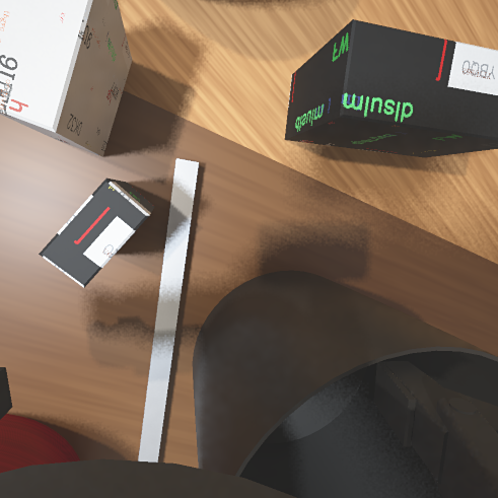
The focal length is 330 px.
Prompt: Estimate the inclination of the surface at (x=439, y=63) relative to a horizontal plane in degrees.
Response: 0

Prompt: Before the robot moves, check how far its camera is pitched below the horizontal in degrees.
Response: 72

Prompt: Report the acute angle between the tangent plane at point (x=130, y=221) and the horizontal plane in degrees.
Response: 0

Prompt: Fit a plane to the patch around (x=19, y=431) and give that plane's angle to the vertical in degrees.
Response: 6

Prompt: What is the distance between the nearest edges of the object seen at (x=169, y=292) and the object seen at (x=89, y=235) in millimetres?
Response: 7

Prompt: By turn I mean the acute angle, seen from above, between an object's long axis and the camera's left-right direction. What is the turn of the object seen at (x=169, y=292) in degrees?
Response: 80

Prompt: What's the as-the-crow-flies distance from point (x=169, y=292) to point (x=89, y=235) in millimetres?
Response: 63

